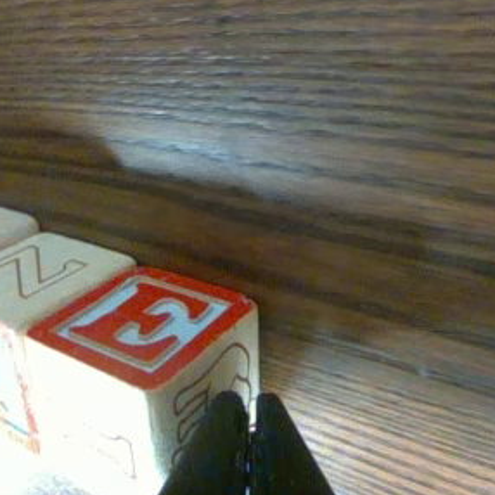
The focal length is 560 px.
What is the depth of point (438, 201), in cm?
7.9
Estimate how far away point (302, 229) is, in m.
0.093
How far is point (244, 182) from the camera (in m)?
0.096
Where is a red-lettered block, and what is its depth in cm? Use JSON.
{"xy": [147, 347], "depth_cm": 9.0}
